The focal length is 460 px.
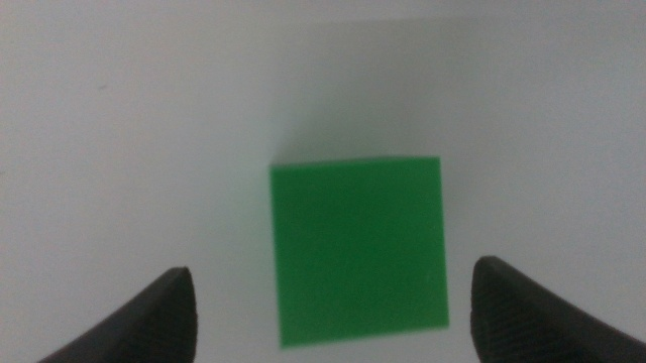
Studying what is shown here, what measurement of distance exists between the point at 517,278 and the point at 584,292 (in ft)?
0.418

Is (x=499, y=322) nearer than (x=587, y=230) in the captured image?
Yes

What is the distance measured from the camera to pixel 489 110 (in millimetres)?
198

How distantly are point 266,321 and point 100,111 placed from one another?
0.340ft

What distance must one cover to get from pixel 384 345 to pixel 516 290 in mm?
103

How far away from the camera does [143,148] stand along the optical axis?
0.175 m

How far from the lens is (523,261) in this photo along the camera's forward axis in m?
0.200

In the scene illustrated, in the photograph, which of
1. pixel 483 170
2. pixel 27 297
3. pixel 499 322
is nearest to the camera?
pixel 499 322

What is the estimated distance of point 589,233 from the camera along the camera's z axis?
20.3cm

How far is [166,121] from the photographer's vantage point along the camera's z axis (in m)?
0.176

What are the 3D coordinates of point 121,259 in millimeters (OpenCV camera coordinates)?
(-76, 29, 174)

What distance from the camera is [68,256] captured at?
0.171 m

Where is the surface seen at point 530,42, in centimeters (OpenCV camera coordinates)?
(9.0, -6.0, 20.0)

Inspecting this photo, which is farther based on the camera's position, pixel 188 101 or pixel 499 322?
pixel 188 101

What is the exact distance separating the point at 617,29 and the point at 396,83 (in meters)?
0.104

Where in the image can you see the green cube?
[359, 250]

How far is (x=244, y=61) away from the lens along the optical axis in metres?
0.182

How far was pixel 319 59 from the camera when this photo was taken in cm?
19.0
